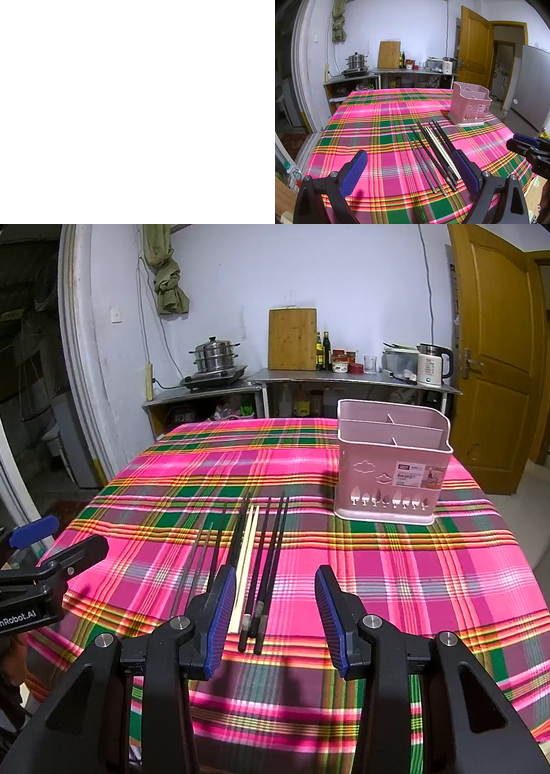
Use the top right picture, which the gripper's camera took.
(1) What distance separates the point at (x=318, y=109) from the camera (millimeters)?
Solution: ~957 mm
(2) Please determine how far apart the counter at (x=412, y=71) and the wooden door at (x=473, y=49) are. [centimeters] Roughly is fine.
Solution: ~111 cm
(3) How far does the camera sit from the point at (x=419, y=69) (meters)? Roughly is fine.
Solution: ~1.61 m
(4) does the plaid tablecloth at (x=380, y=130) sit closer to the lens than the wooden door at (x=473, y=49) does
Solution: Yes
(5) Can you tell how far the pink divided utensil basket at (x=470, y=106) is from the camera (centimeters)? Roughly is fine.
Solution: ~34 cm
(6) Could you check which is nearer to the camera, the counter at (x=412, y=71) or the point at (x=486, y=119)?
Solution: The point at (x=486, y=119)
